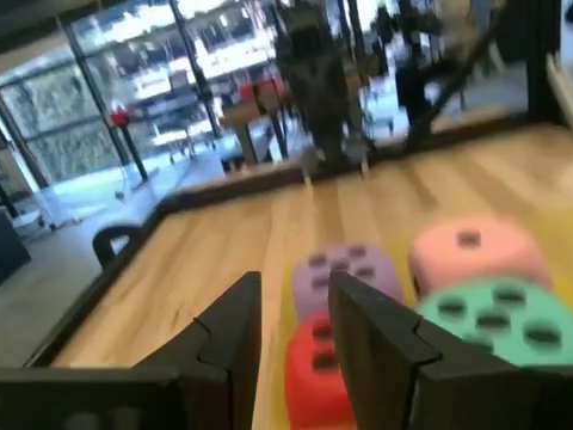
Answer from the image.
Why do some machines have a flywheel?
A flywheel stores rotational energy and helps keep the machine turning at a steady speed.

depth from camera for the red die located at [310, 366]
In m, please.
0.23 metres

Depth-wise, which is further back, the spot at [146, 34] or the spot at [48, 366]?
The spot at [146, 34]

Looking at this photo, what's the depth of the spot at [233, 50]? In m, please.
4.37 metres

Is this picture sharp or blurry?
The picture is quite blurry, especially the dice and the room behind them.

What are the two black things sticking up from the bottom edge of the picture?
Gripper fingers

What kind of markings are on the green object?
Dark round dots

